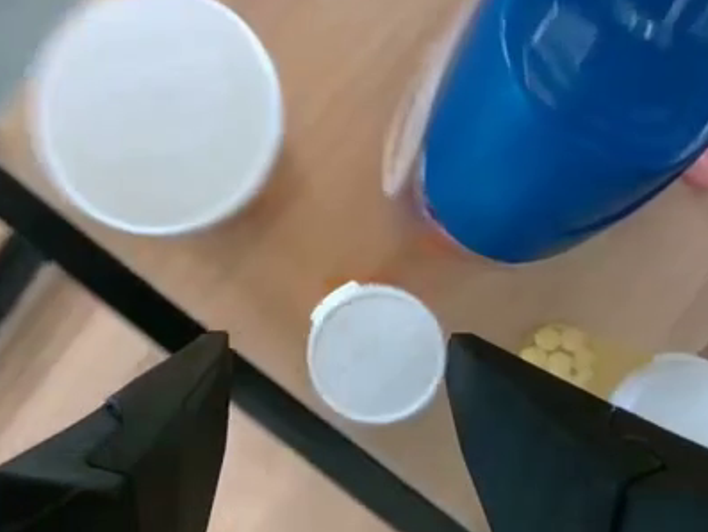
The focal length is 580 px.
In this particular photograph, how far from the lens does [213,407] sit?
0.283ft

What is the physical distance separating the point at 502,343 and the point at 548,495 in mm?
103

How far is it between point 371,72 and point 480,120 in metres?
0.09

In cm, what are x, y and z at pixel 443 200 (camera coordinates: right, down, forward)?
(1.5, -1.1, 10.1)

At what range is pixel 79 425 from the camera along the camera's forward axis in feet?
0.21

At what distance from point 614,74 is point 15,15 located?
1285 millimetres

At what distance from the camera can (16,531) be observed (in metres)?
0.04

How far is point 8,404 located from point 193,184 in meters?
0.28

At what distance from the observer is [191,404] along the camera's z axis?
0.07 metres

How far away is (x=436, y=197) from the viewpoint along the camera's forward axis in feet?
0.33

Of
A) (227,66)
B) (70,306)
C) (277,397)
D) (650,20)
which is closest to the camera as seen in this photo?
(650,20)

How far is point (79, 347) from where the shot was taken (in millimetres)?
311

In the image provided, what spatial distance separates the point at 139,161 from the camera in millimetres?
102

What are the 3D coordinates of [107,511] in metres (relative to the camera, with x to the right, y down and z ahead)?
(-0.022, 0.022, 0.049)

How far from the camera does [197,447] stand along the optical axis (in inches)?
3.07

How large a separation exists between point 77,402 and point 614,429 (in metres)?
0.31

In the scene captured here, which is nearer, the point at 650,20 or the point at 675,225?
the point at 650,20

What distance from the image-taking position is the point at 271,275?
0.558ft

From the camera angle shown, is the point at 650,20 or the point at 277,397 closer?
the point at 650,20

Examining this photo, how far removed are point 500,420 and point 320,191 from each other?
98 millimetres

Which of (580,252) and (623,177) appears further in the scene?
(580,252)

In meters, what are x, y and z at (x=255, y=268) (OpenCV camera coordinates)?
(-0.029, 0.001, 0.170)

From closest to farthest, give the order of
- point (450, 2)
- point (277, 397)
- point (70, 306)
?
point (277, 397)
point (450, 2)
point (70, 306)
